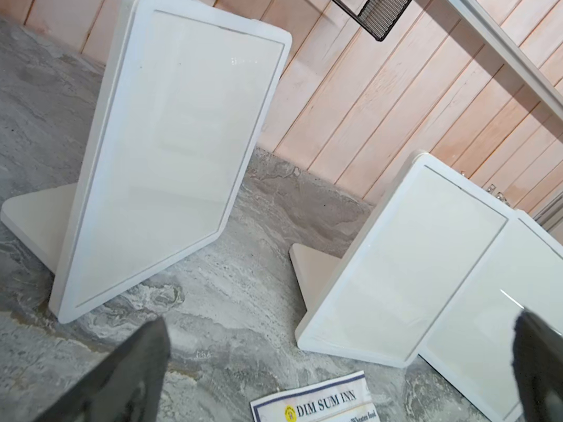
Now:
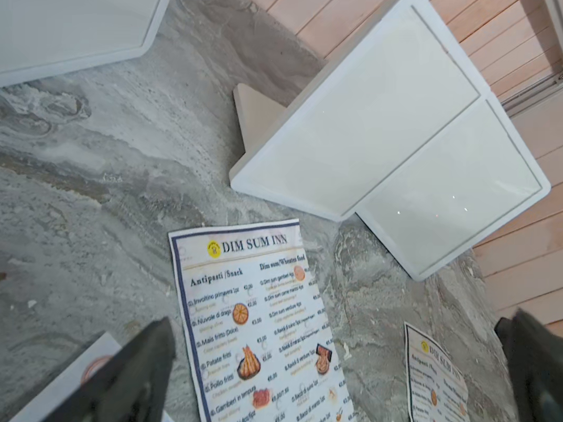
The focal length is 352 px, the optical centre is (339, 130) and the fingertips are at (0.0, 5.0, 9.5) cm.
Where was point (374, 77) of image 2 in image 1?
[407, 225]
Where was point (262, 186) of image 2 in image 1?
[326, 341]
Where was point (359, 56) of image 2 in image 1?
[391, 211]
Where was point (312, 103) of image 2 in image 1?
[359, 256]
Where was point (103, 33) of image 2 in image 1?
[192, 230]
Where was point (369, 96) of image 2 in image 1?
[406, 240]
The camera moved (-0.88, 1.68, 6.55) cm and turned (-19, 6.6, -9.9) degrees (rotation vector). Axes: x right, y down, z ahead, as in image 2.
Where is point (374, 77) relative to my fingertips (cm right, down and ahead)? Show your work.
In image 1: (407, 225)
Lens distortion: small, but non-square pixels can throw off triangulation
Depth ≈ 29.2 cm
Right of the camera ≈ 2.8 cm
Down from the camera ≈ -4.1 cm
Offset = (right, down, depth) − fingertips = (2.8, -4.1, 29.2) − (0.0, 5.0, 9.5) = (2.8, -9.1, 19.7) cm
Between the fingers? no
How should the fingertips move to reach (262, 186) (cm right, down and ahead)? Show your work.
In image 1: (326, 341)
Lens distortion: small, but non-square pixels can throw off triangulation
Depth ≈ 32.6 cm
Right of the camera ≈ -7.1 cm
Down from the camera ≈ 4.8 cm
Offset = (right, down, depth) − fingertips = (-7.1, 4.8, 32.6) − (0.0, 5.0, 9.5) = (-7.1, -0.2, 23.1) cm
Between the fingers? no
